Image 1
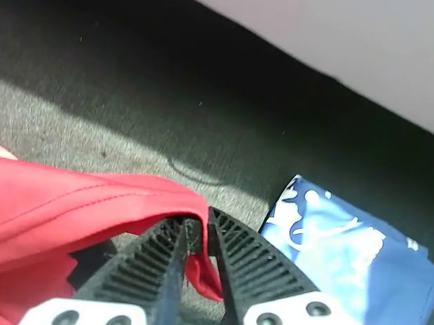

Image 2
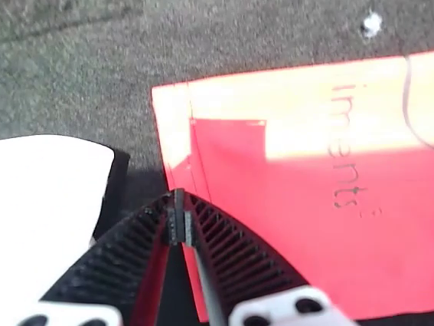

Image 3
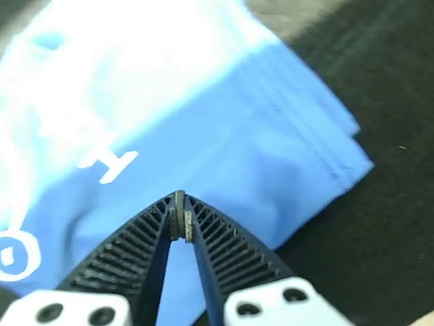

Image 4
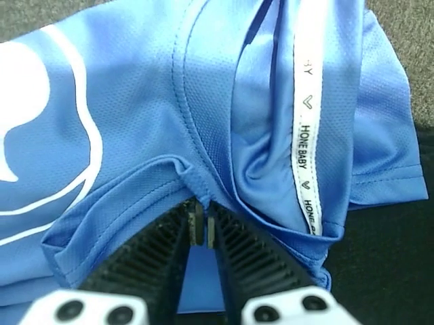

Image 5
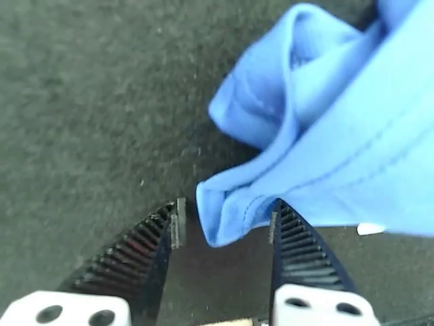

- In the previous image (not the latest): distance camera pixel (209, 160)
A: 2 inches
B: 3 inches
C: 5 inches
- C
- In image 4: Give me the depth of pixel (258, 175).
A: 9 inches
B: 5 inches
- B
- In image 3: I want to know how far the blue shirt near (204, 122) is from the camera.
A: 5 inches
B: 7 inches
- B
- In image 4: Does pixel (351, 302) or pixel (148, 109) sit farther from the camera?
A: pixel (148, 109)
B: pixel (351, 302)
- B
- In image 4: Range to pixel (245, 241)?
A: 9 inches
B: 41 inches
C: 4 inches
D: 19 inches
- C
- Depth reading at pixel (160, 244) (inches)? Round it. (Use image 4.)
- 4 inches
